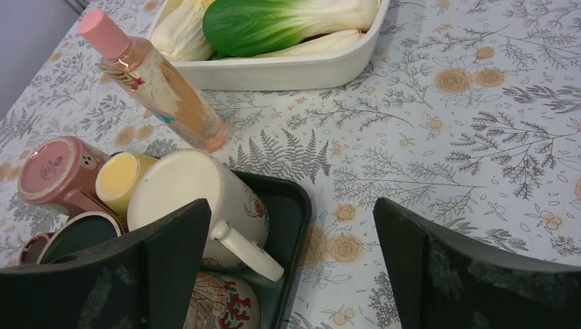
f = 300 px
To be horizontally centred in the wrist-camera photo, does the pink-capped bottle need to move right or left?
right
Determine whether the gripper fingers lie to the left or right of the yellow cup in image coordinates.
right
Which lateral direction should the end effector move to get clear of the pink mug?
right
Direction in the image for moving the pink mug to the pink-capped bottle? Answer up or down.
up
